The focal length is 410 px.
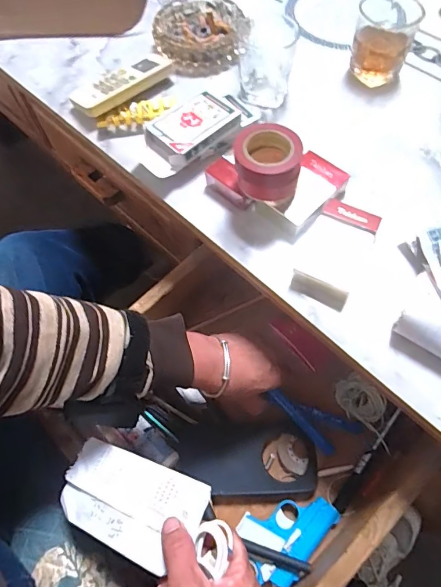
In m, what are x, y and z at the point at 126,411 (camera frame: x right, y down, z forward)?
(-0.091, 0.114, 0.408)

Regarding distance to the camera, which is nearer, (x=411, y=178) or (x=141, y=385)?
(x=141, y=385)

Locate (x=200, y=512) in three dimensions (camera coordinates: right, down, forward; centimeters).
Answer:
(-1.6, 17.7, 33.9)

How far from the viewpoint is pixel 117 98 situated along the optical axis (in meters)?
0.505

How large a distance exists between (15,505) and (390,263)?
446mm

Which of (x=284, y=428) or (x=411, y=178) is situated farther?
(x=284, y=428)

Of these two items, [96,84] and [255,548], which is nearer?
[255,548]

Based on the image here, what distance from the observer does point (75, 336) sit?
331 millimetres

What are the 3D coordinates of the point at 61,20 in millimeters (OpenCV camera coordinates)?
(-220, -378, 576)

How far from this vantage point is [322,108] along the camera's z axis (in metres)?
0.521

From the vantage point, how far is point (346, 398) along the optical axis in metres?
0.518

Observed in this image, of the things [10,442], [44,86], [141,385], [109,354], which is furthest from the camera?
[44,86]

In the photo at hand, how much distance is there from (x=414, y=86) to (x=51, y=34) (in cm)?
50.3

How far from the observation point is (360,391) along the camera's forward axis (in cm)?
51.5

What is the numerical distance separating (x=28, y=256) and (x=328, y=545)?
477mm

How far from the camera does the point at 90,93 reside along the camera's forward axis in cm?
51.3

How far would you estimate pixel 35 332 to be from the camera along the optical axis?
0.313 m

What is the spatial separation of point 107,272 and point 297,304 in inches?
15.82

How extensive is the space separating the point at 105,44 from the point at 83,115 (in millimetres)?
145

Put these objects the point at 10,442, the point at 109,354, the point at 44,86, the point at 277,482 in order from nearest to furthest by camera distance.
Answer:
the point at 109,354, the point at 10,442, the point at 277,482, the point at 44,86

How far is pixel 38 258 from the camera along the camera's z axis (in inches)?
19.62

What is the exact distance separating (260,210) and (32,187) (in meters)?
0.846

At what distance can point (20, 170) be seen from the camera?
1.096 meters
